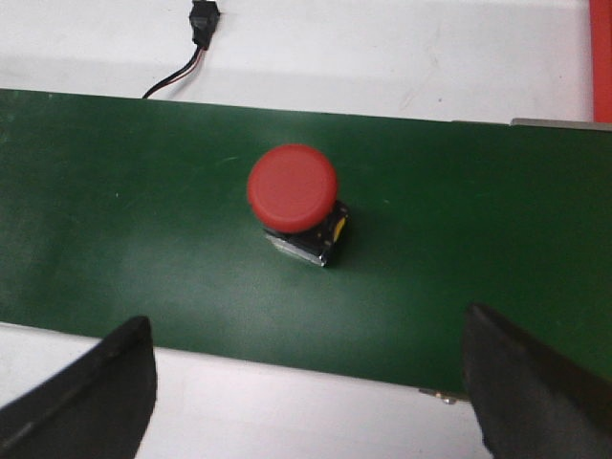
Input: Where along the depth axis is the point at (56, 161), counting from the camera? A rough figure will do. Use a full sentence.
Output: The point at (56, 161) appears at a camera distance of 29 cm.
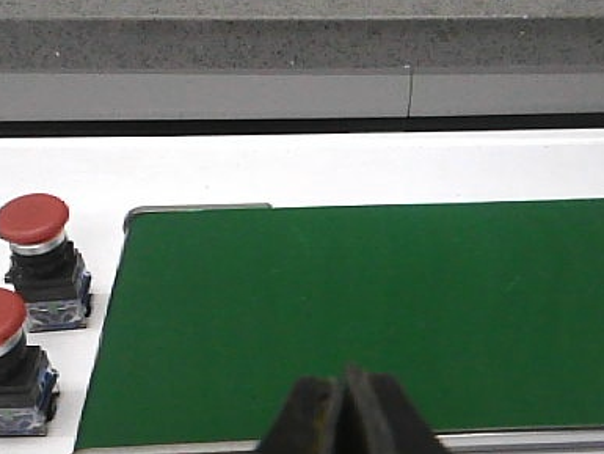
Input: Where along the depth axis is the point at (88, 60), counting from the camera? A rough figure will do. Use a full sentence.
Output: The point at (88, 60) appears at a camera distance of 57 cm.
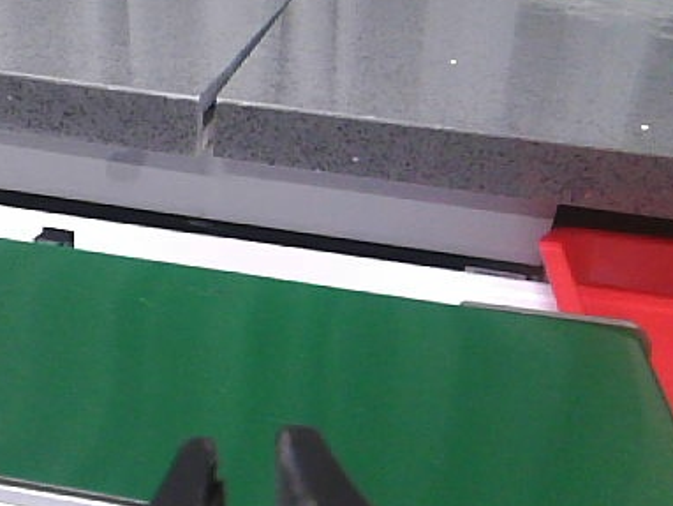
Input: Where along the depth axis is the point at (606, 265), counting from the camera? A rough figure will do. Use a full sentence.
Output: The point at (606, 265) appears at a camera distance of 56 cm.
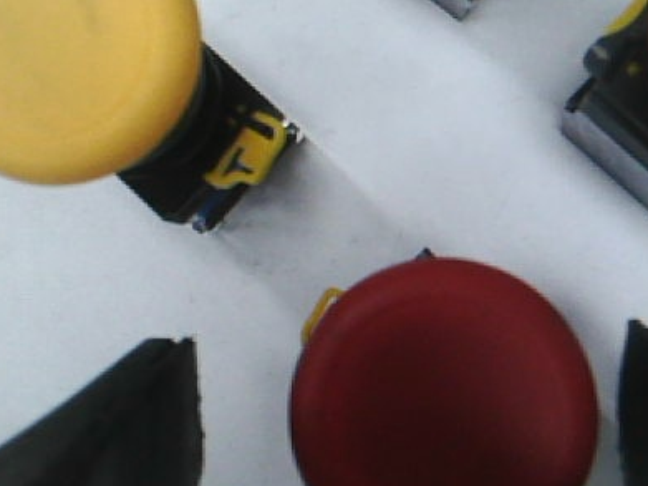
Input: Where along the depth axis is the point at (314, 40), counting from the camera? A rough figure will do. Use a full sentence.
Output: The point at (314, 40) appears at a camera distance of 18 cm.
